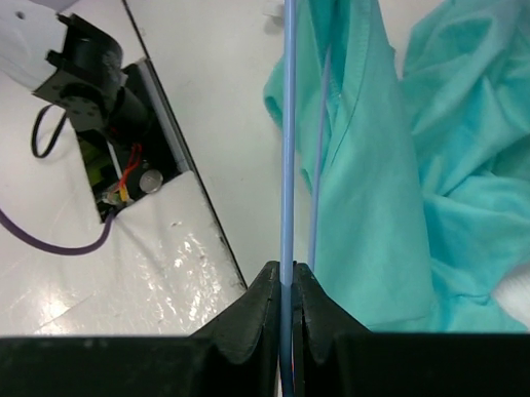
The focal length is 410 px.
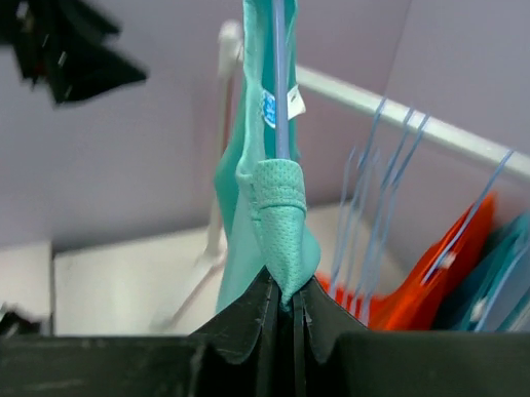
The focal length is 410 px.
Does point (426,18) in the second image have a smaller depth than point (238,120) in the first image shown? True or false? false
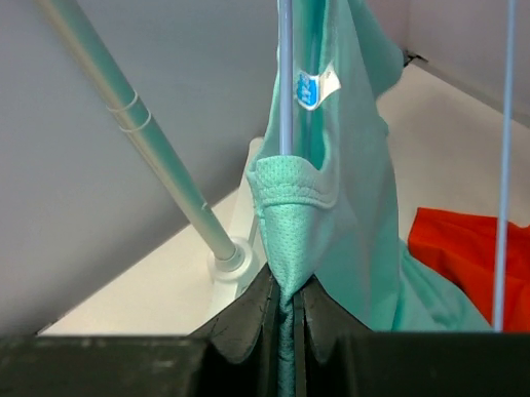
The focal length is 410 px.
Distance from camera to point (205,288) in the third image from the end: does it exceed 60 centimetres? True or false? false
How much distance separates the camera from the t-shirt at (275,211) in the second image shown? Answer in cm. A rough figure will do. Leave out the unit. 11
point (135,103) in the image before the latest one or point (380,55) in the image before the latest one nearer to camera point (135,103) in the image before the latest one
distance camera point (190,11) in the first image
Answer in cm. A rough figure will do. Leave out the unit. 58
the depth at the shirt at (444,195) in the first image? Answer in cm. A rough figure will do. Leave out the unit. 34
